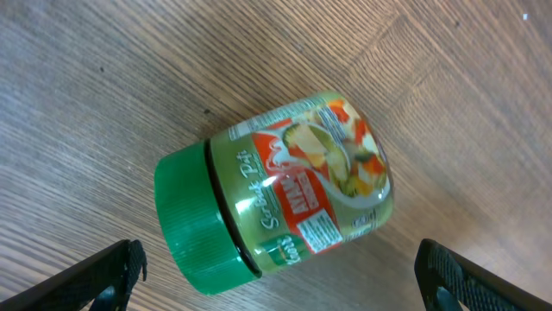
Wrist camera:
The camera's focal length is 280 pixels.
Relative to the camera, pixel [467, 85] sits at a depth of 17 cm.
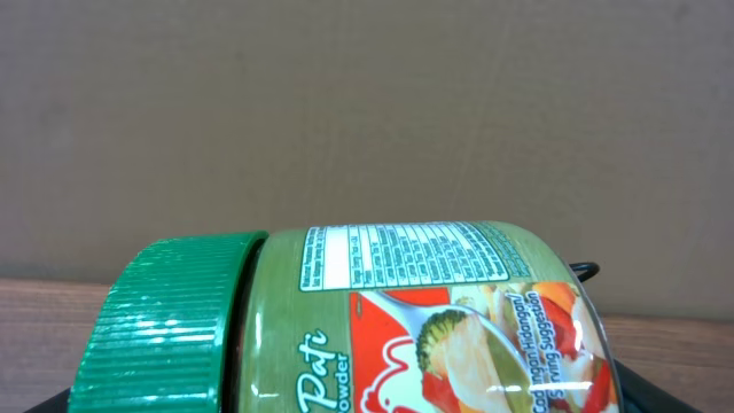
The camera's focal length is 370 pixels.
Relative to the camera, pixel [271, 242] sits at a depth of 8 cm.
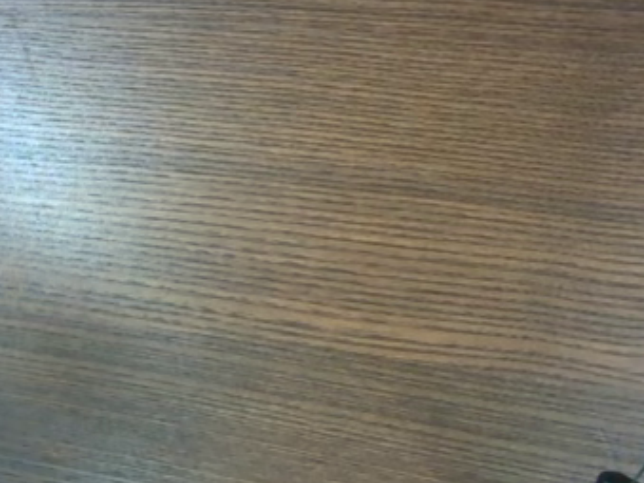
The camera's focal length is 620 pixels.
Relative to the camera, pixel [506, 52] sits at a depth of 19 cm.
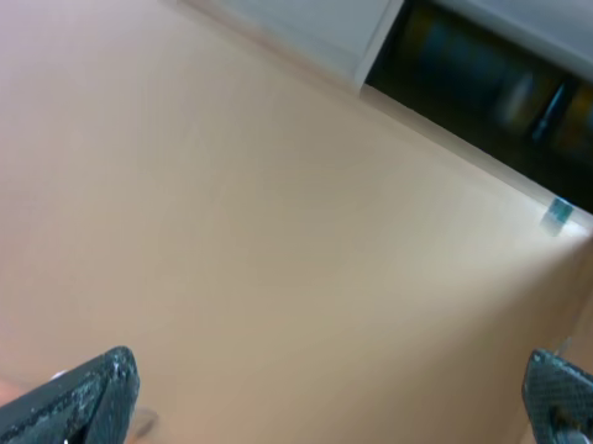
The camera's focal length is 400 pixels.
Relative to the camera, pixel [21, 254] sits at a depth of 76 cm.
